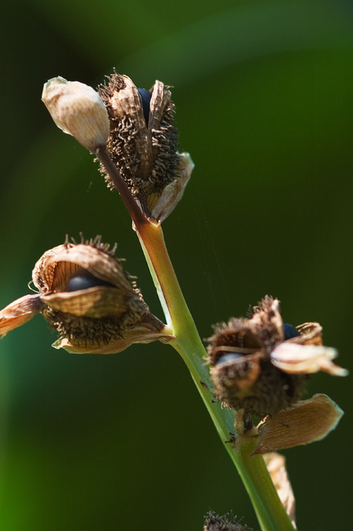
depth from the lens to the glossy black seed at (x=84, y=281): 6.8 in
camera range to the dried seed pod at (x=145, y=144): 7.2 in
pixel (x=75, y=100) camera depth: 7.0 in
